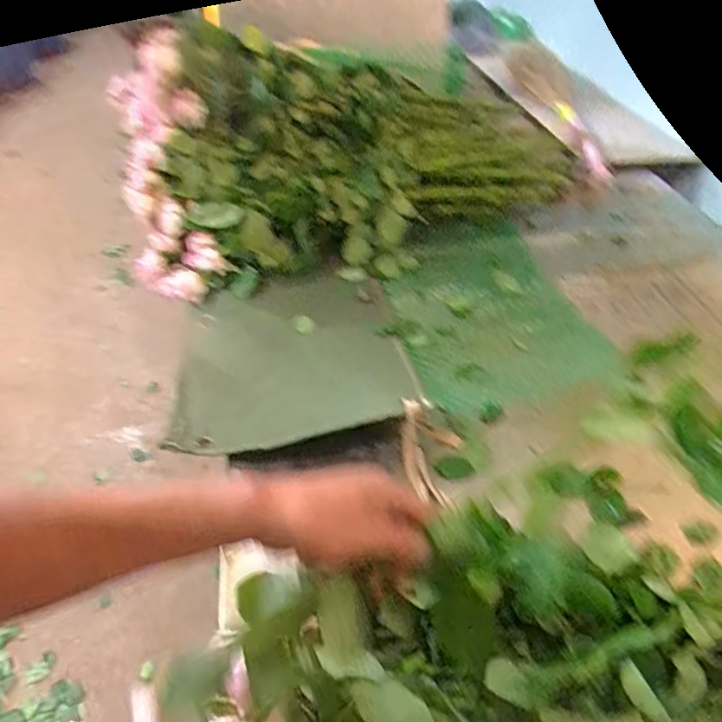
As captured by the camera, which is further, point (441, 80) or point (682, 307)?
point (441, 80)

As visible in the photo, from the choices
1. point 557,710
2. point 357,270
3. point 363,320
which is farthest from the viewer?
point 357,270

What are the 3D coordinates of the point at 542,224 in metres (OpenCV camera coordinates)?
(0.342, -0.257, 1.035)

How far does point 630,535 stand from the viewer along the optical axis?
637 mm

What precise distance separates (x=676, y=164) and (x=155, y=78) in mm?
1119

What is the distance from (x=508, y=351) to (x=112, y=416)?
1.528 meters

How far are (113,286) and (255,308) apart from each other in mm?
1478

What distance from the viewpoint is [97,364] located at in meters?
1.897

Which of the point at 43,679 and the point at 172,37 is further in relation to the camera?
the point at 43,679

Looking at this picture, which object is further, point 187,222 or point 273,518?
point 187,222

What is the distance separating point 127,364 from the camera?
1.895 metres

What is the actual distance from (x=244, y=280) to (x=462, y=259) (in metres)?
0.396

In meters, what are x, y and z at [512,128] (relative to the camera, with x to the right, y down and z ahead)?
(0.311, -0.476, 1.124)

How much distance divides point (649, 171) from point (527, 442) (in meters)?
0.803

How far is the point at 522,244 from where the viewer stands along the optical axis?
1012 mm

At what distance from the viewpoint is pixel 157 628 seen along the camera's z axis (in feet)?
4.325

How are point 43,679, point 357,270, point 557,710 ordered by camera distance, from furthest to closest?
point 43,679
point 357,270
point 557,710

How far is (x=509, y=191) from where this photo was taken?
1030 mm

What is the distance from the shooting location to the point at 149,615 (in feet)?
4.378

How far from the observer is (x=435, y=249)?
1021mm

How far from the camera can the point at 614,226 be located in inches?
42.22

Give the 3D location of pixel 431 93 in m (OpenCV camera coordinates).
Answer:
(0.160, -0.606, 1.243)

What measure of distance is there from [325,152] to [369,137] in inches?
3.50
